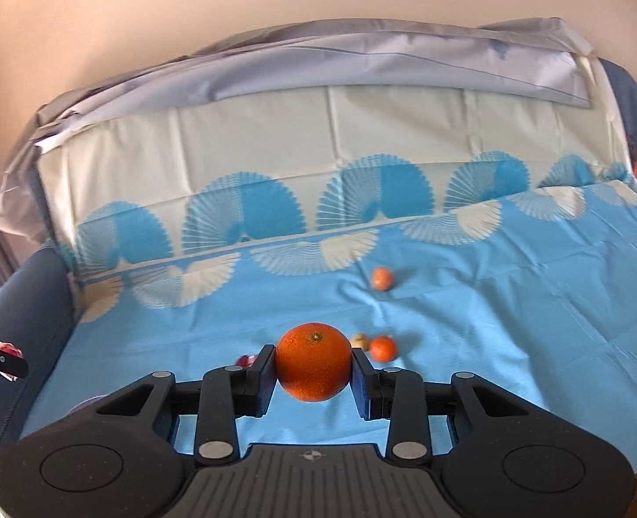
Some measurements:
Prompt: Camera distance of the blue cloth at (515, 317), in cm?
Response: 43.4

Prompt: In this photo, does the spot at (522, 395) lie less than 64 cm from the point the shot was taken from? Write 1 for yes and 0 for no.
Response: 1

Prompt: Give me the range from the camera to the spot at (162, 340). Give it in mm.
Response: 531

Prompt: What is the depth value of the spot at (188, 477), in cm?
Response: 4.8

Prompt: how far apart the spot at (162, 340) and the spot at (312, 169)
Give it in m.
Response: 0.453

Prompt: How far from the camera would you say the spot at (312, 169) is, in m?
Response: 0.684

